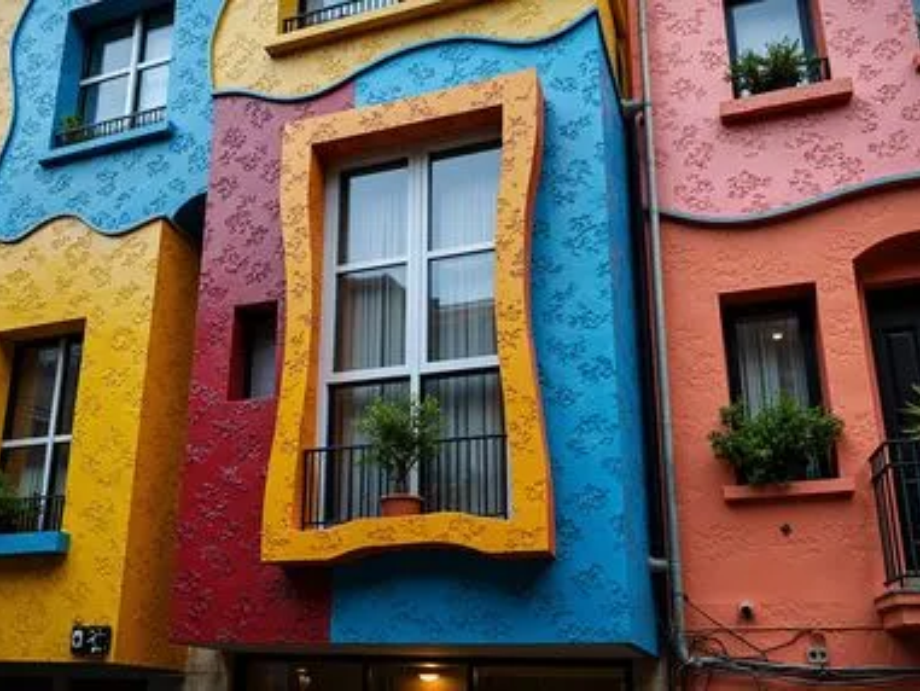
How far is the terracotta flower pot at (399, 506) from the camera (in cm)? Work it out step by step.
Edge pixels: (380, 506), (422, 503)
Real size ≈ 34.9 cm
Size in the image = sqrt((422 - 380)^2 + (506 - 503)^2) = 42 px
Focal length ≈ 1070 px
Distance = focal length * real size / size in the image = 1070 * 34.9 / 42 = 889.1 cm
